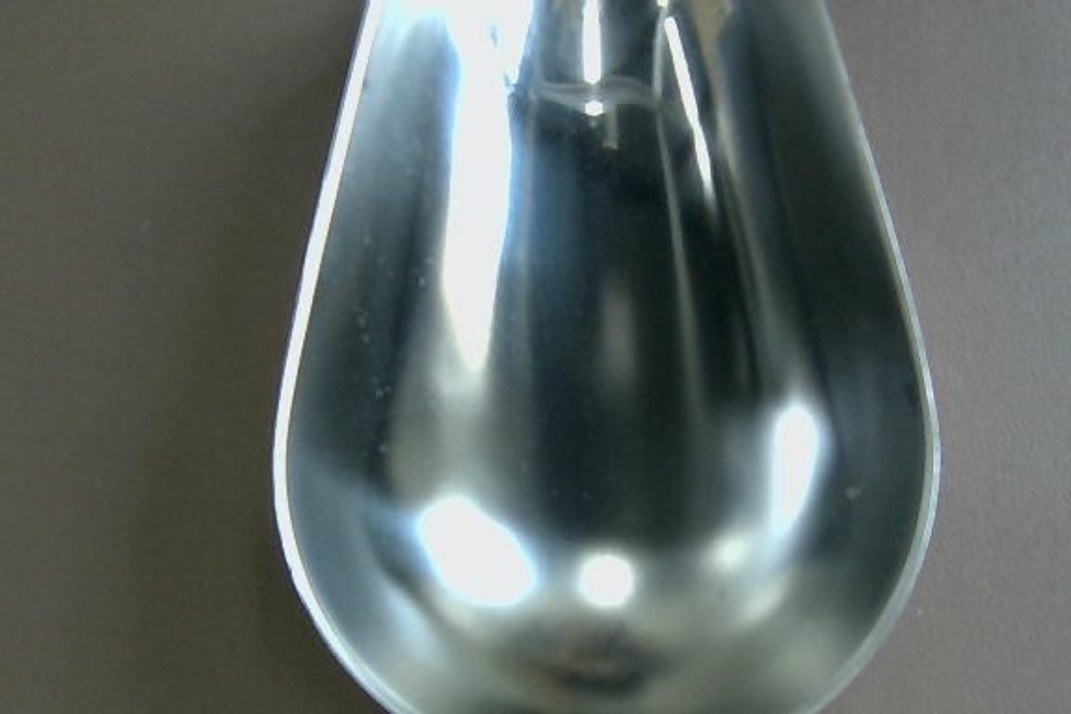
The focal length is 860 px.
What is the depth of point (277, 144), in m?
0.17
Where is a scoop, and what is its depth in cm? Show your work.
Location: (605, 460)
Opposite edges: (276, 445), (938, 445)
Span in pixels = 938 - 276 = 662 px
Actual span ≈ 10.9 cm
Depth = focal length * actual span / span in pixels = 860 * 10.9 / 662 = 14.2 cm
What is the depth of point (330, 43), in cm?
16.7
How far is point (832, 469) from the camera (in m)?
0.15
